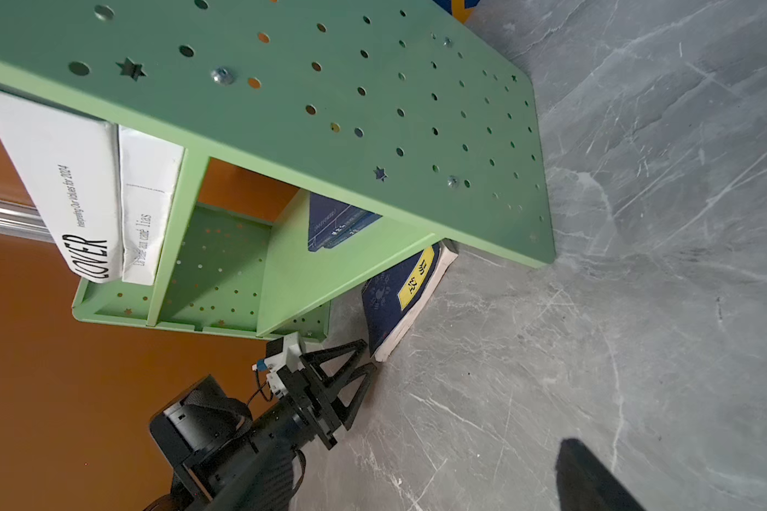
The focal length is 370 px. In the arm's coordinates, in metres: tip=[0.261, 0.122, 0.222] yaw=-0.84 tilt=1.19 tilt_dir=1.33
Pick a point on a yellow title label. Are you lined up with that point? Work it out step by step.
Yellow title label: pixel (418, 277)
Spot straight below the gripper: (723, 434)
Offset right in the image ≈ -0.273 m
Offset up in the image ≈ 0.163 m
Image right, in the arm's axes = (cos(yaw), sin(yaw)) = (cos(-0.84), sin(-0.84)) = (0.667, -0.745)
Image up, in the arm's axes = (-sin(yaw), cos(yaw)) = (0.745, 0.667)
Move = offset right · image right + offset up · image up = -0.273 · (0.667, -0.745) + 0.163 · (0.745, 0.667) = (-0.061, 0.312) m
New position = tip + move = (0.261, 0.122) + (-0.061, 0.312) = (0.200, 0.434) m
Distance to move = √((-0.061)² + 0.312²) = 0.318 m
Lined up (within 0.02 m)? 0.318 ≥ 0.02, so no
